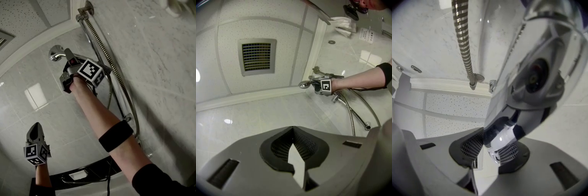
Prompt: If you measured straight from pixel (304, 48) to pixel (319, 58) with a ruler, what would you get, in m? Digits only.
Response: 0.163

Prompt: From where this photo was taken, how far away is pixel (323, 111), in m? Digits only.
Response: 0.544

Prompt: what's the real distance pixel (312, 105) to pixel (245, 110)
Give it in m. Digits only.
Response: 0.624

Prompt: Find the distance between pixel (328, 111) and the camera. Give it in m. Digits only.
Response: 0.493

